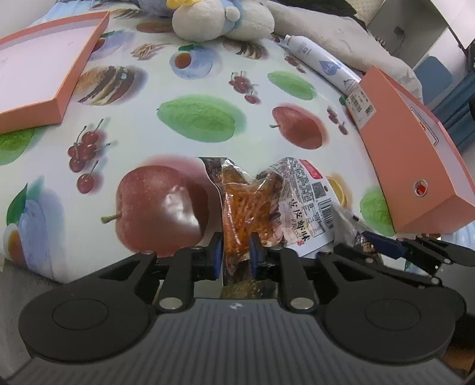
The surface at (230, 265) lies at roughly 14.7 centimetres from the camera.
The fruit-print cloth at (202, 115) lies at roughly 25.5 centimetres from the camera.
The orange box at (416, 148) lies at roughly 24.8 centimetres from the camera.
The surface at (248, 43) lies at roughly 41.3 centimetres from the camera.
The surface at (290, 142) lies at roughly 28.5 centimetres from the camera.
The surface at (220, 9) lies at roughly 29.3 centimetres from the camera.
